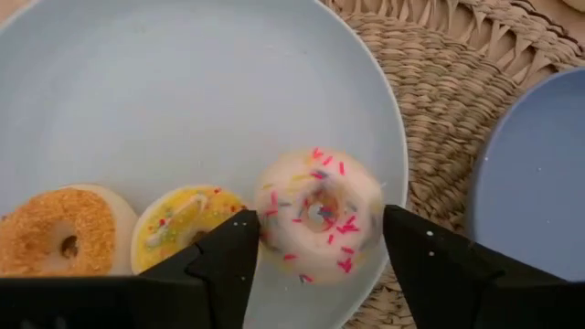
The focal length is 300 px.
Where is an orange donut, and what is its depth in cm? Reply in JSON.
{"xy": [59, 232], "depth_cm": 10.3}
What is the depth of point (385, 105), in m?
0.139
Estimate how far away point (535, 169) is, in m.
0.155
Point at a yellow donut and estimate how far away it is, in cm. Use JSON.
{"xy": [178, 224], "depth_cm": 10.7}
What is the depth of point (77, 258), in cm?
9.9
